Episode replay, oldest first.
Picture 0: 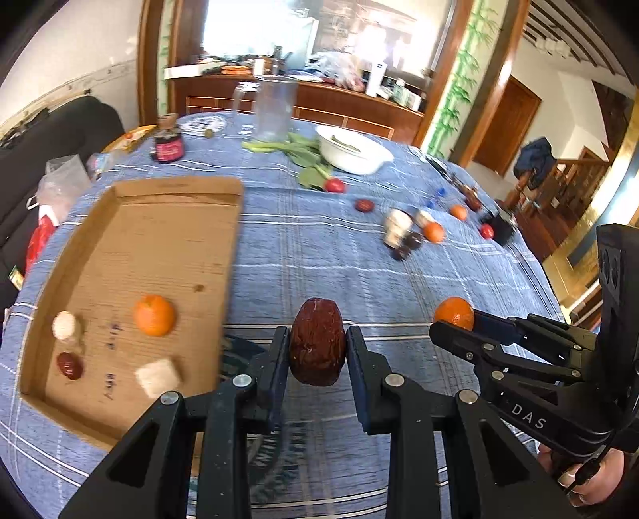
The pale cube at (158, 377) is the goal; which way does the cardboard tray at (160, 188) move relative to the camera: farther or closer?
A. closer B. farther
A
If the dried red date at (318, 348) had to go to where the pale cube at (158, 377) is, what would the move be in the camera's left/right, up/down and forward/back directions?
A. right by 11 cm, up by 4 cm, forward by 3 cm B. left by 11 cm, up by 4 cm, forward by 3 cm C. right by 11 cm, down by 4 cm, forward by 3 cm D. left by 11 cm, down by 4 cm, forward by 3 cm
D
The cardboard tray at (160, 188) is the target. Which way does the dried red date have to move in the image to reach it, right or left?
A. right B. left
B
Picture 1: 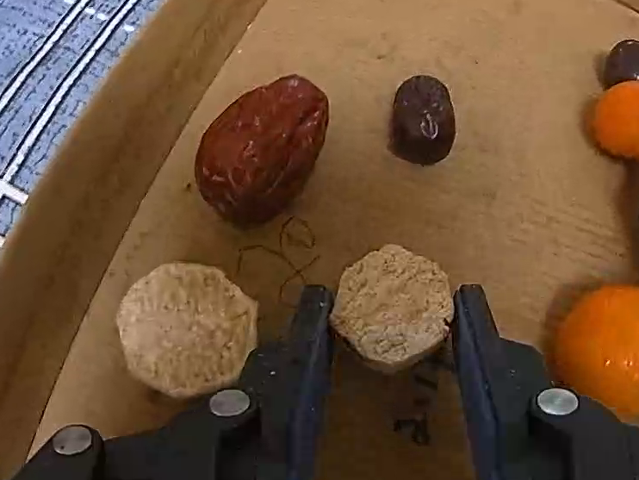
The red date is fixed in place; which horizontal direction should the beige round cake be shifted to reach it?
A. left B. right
A
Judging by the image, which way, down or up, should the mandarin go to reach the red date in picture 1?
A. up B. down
A
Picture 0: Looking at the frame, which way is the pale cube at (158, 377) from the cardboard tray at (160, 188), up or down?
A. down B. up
A
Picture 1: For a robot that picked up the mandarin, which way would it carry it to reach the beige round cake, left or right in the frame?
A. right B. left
B
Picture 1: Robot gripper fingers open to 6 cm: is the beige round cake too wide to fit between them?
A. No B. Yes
A
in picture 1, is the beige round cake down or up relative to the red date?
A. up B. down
B
